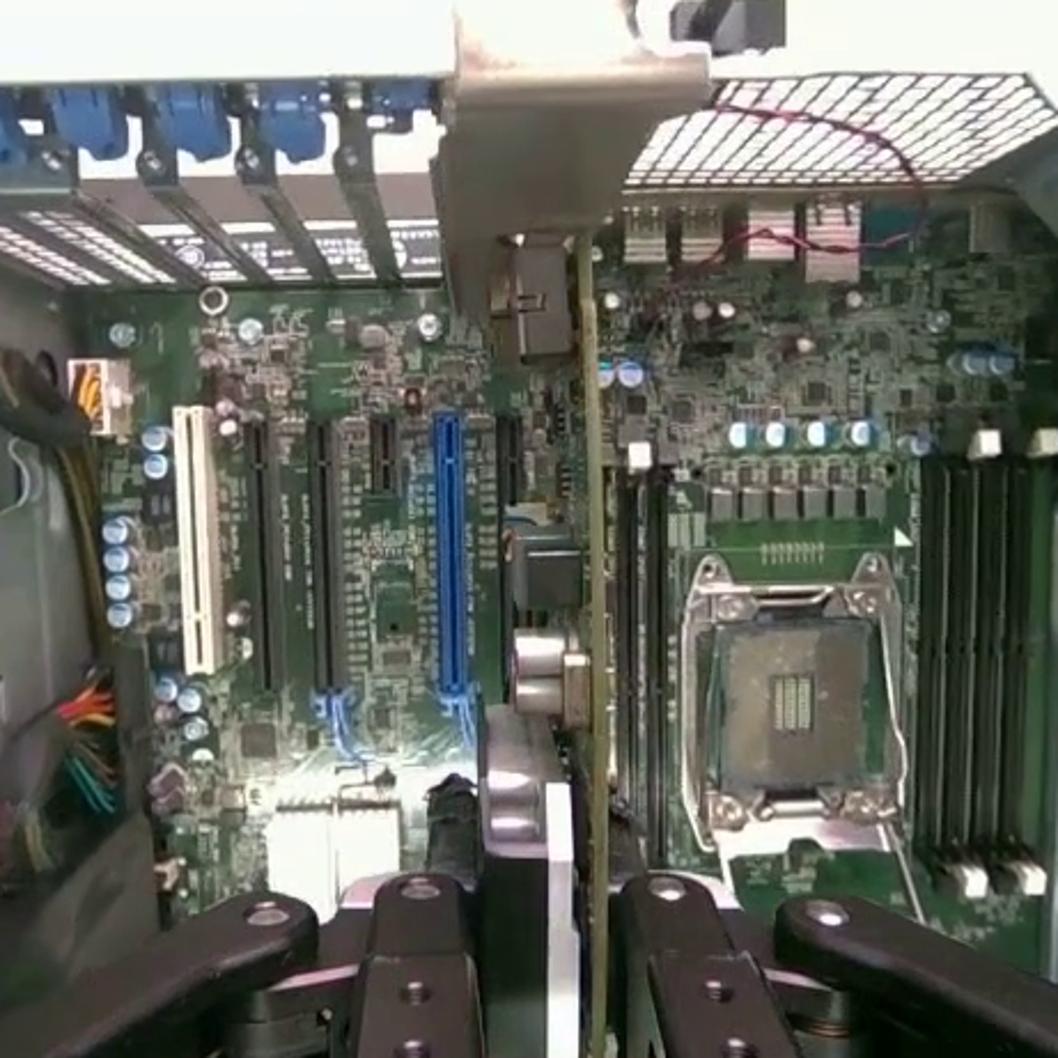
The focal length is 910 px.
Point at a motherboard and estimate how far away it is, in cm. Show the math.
Location: (831, 448)
Edges: (104, 553), (1045, 587)
Apparent size = sqrt((1045 - 104)**2 + (587 - 553)**2) = 942 px
Real size ~ 31.6 cm
Depth = focal length * real size / apparent size = 910 * 31.6 / 942 = 30.5 cm
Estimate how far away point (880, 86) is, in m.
0.16
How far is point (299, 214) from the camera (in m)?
0.21
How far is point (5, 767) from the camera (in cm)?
24.0
